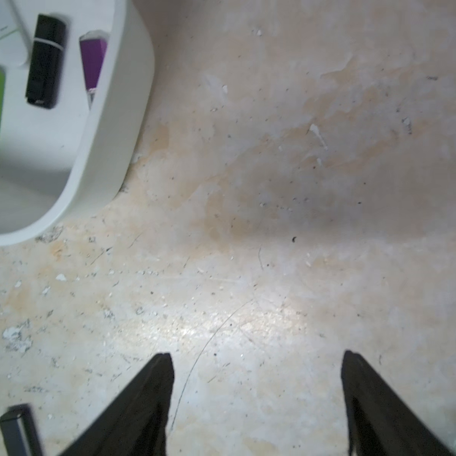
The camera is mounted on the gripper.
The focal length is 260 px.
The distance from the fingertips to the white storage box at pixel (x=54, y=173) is 18.9 cm.
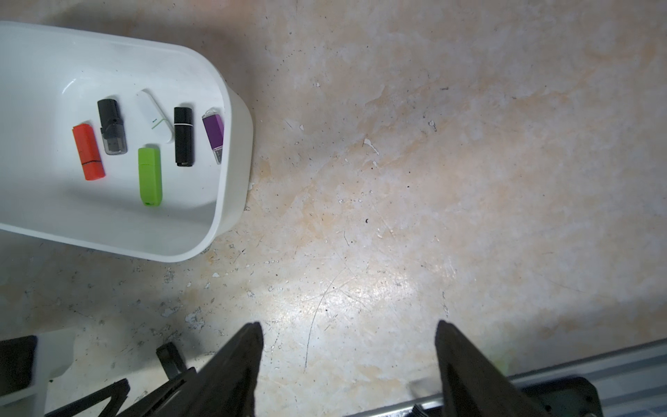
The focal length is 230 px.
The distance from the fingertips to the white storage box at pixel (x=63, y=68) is 36.9 cm.
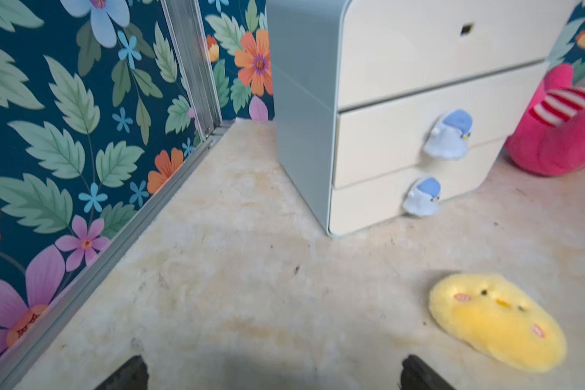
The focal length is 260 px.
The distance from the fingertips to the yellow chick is 13.2 cm.
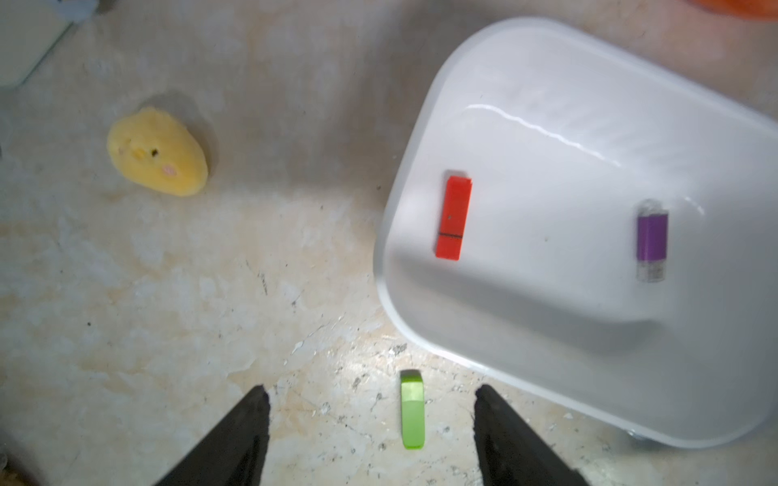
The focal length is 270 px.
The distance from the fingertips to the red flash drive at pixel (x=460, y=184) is 14.1 cm.
